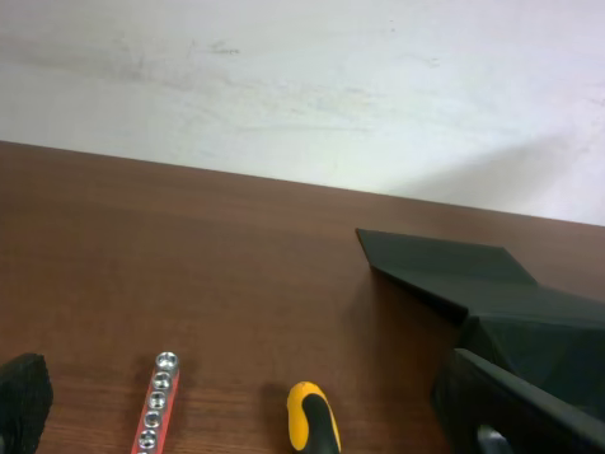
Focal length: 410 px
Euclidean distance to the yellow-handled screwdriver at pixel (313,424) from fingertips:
17 cm
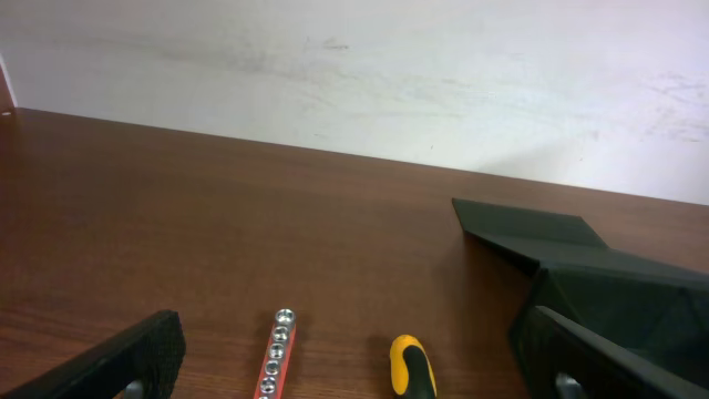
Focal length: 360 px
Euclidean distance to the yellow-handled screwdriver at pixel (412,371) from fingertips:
17 cm
